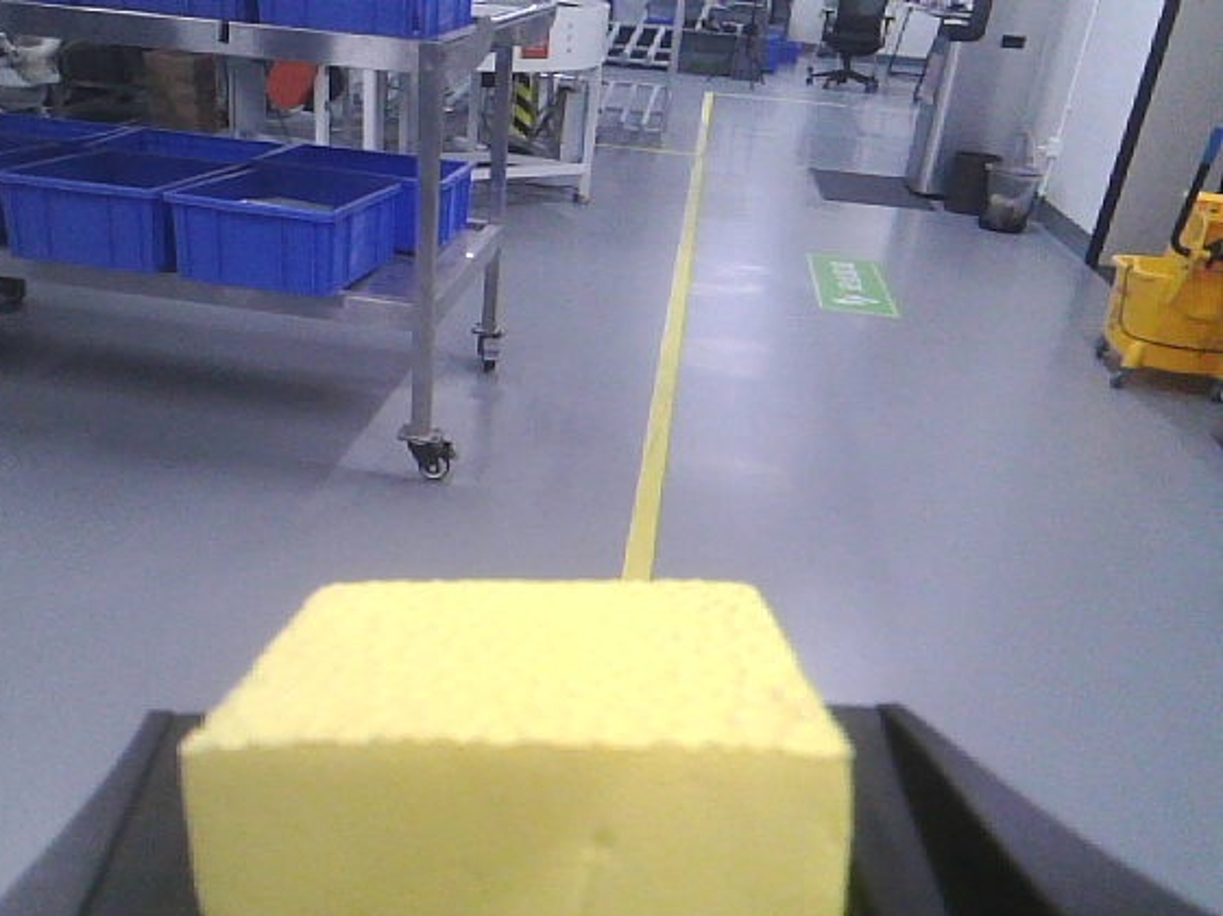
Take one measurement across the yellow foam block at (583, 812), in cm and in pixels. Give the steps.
Real span: about 4.8 cm
Edge pixels: (186, 812), (851, 812)
Span in pixels = 851 - 186 = 665 px
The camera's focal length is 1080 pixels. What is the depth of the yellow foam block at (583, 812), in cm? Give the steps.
Depth = focal length * real span / span in pixels = 1080 * 4.8 / 665 = 7.8 cm
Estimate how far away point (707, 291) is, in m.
3.55
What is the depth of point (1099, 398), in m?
2.94
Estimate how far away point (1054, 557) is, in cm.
214.2
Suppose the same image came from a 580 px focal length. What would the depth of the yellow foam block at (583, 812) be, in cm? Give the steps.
Depth = focal length * real span / span in pixels = 580 * 4.8 / 665 = 4.2 cm
